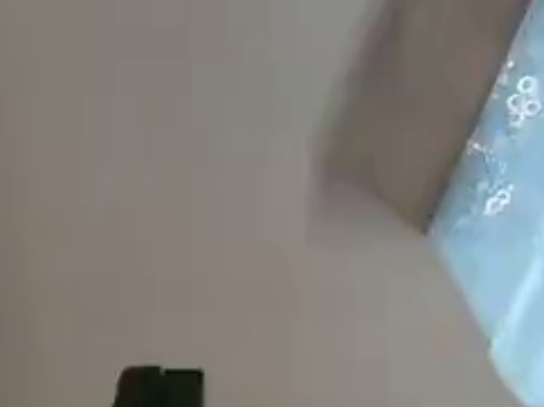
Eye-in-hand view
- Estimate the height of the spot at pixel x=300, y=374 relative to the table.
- It's 0.0 in up.
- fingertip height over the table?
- The drop is 10.3 in.
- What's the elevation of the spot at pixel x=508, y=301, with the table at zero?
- Its height is 3.5 in.
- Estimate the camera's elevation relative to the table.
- The camera is at 14.9 in.
